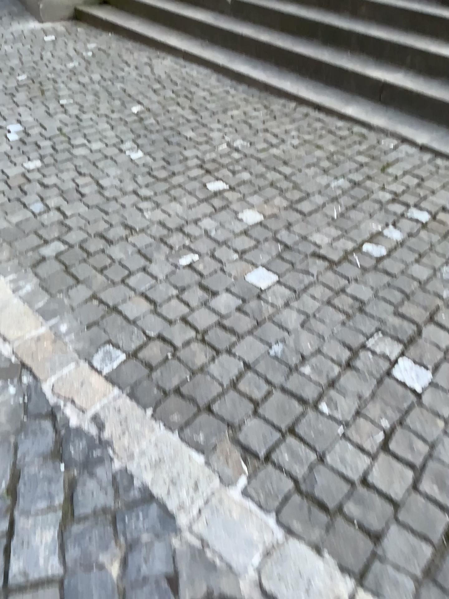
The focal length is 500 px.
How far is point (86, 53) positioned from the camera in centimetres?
455

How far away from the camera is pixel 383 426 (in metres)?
1.47

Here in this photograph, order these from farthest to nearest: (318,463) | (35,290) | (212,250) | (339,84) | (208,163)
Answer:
(339,84) → (208,163) → (212,250) → (35,290) → (318,463)

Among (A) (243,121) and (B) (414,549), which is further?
(A) (243,121)

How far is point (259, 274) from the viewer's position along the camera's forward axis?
6.62 ft

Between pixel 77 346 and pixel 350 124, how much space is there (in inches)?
92.9

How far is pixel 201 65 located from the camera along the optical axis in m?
4.25

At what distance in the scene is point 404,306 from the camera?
1875mm

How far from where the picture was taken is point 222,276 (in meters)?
2.01

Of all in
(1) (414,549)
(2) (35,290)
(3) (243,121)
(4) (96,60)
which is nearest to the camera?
(1) (414,549)

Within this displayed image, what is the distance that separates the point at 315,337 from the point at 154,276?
2.30 feet

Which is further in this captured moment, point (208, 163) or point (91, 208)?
point (208, 163)

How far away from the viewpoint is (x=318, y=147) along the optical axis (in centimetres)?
296

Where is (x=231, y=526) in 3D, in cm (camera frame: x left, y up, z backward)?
(-2, -59, -125)

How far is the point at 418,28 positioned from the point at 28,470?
3727 millimetres

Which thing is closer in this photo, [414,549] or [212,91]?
[414,549]

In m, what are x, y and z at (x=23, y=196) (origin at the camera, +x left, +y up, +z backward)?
(1.03, 0.50, -2.56)

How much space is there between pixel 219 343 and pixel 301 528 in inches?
26.3

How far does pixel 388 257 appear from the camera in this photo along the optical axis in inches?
82.9

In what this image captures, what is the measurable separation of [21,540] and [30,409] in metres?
0.42

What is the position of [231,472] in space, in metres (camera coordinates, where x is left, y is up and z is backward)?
(-0.02, -0.49, -1.35)

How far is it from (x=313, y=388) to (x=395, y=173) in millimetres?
1615

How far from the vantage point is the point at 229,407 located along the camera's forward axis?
1.52 metres
